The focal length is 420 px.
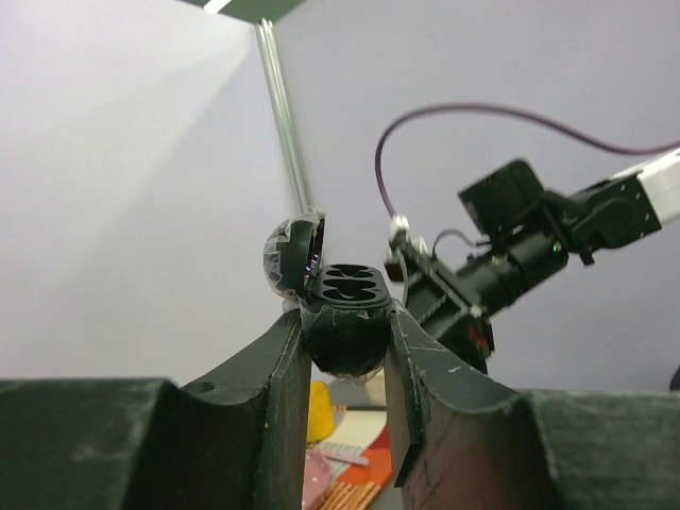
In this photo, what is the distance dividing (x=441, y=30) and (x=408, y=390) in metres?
0.867

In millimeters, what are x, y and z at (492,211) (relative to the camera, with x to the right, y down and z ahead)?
(137, -41, 386)

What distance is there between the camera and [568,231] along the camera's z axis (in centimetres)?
37.2

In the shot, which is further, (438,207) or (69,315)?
(438,207)

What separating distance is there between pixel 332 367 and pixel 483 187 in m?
0.312

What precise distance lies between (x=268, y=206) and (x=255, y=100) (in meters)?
0.262

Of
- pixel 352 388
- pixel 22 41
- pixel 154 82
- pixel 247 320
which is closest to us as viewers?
pixel 22 41

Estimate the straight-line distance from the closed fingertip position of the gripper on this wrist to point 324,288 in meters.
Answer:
0.021

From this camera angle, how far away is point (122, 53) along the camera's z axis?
75.4cm

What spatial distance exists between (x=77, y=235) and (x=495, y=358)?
815 mm

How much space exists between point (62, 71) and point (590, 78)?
86.1 centimetres

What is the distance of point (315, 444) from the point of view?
0.736 m

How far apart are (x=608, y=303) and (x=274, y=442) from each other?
81.2cm

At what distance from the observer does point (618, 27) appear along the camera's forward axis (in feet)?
2.081

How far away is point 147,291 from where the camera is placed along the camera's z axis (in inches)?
29.20

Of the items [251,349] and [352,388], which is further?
[352,388]

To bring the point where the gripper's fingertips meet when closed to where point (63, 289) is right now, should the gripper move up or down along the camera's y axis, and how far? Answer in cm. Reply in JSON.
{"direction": "down", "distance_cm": 3.3}

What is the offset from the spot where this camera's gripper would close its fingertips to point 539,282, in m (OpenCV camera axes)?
(0.185, 0.006, 0.248)

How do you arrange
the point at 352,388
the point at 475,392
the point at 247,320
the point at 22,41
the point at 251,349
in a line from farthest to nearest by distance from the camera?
the point at 352,388, the point at 247,320, the point at 22,41, the point at 251,349, the point at 475,392

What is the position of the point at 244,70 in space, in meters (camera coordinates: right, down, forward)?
(-0.241, -0.444, 0.990)

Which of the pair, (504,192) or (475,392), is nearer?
(475,392)

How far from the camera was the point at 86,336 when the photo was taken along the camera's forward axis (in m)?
0.654

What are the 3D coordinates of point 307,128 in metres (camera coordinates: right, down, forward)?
(-0.095, -0.319, 1.037)

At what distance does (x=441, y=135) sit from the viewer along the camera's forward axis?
837 mm

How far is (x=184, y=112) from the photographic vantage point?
84.3cm

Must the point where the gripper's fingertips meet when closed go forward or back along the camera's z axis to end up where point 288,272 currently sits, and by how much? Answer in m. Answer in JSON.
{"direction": "back", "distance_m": 0.025}

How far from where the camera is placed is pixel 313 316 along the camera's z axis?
0.395 ft
